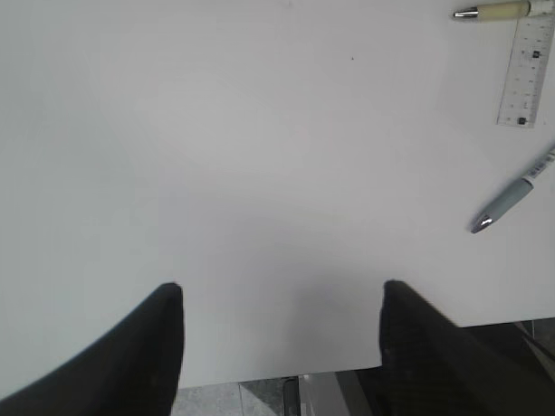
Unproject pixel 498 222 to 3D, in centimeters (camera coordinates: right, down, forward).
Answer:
(17.0, 1.1, 34.6)

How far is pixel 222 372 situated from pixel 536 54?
34.1cm

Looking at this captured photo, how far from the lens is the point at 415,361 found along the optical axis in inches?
3.82

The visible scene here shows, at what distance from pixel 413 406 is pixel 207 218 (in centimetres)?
26.1

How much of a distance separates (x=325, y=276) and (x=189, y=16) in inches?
8.82

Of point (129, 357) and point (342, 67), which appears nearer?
point (129, 357)

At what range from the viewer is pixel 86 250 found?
0.345 metres

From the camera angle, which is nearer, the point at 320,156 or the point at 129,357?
the point at 129,357

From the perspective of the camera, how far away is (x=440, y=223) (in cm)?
34.6

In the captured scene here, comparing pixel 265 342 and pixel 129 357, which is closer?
pixel 129 357

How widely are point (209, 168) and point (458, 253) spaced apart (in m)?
0.203

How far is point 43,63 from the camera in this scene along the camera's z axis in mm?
337

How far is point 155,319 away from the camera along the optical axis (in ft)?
0.316

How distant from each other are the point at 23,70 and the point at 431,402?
1.186ft

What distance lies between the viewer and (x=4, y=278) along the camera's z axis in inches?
13.63

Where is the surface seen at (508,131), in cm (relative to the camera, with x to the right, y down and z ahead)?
(17.6, -5.8, 34.2)

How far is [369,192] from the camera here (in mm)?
344

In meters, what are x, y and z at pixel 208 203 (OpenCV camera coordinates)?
(-0.053, -0.003, 0.344)

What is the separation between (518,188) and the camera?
0.338 m

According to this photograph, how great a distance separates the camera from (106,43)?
336 millimetres

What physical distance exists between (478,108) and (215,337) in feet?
0.878
